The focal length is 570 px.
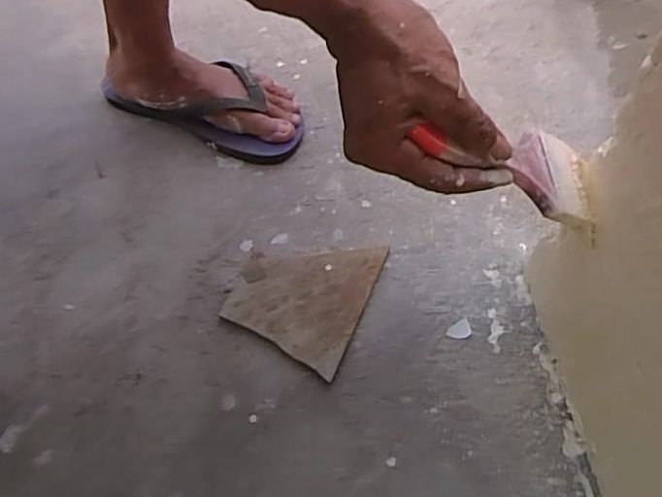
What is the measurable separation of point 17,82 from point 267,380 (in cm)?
54.9

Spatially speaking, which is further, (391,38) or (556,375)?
(556,375)

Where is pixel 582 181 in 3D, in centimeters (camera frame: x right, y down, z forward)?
(17.8, -4.8, 40.3)

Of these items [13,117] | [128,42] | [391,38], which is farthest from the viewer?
[13,117]

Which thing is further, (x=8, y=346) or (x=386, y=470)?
(x=8, y=346)

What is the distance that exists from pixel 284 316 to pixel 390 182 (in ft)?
0.648

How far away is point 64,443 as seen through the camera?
0.500 meters

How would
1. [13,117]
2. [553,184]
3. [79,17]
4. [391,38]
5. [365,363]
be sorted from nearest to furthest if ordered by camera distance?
1. [391,38]
2. [553,184]
3. [365,363]
4. [13,117]
5. [79,17]

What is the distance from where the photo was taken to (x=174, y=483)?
1.568 feet

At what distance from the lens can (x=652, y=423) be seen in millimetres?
358

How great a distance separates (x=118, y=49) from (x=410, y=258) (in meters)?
0.397

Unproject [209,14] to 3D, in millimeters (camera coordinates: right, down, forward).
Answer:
(-173, -332, 811)

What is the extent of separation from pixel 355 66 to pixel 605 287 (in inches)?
9.00

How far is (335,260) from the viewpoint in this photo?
0.579m

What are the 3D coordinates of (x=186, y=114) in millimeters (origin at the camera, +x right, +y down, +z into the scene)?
(-170, -158, 673)

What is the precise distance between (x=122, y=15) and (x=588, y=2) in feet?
2.213

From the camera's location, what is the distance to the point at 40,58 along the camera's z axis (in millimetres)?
781

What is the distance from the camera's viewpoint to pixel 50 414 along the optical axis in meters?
0.514

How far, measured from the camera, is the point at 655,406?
351 mm

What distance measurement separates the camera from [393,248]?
1.926ft

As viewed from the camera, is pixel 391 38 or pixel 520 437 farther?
pixel 520 437

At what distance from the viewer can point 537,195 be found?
14.66 inches

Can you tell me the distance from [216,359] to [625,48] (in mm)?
706
